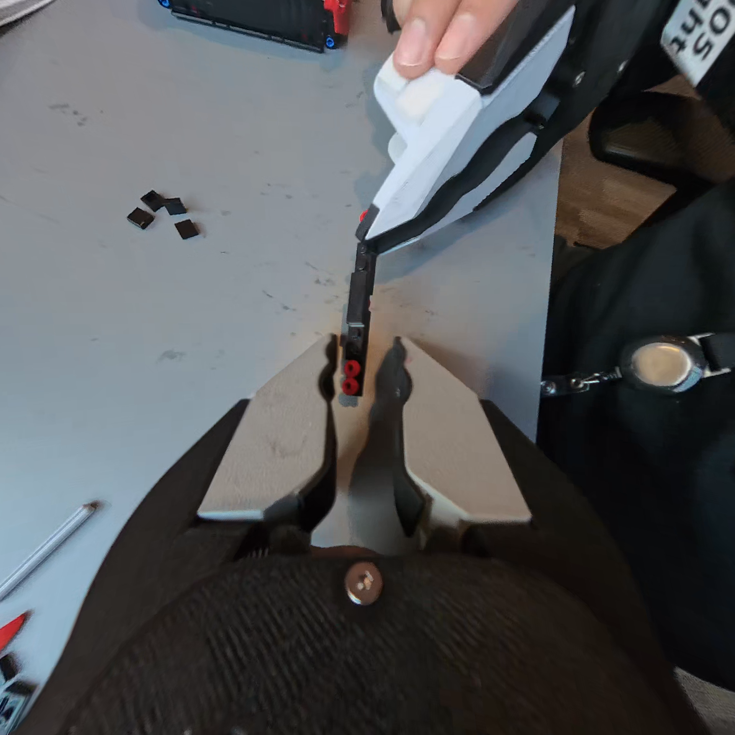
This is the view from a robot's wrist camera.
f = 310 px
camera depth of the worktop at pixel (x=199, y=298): 148 millimetres
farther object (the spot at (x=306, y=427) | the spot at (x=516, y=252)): the spot at (x=516, y=252)
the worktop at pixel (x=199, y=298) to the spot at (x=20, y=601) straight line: 130 millimetres
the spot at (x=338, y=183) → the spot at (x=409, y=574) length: 191 millimetres
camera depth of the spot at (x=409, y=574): 51 millimetres
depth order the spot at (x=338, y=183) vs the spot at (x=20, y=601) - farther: the spot at (x=338, y=183)
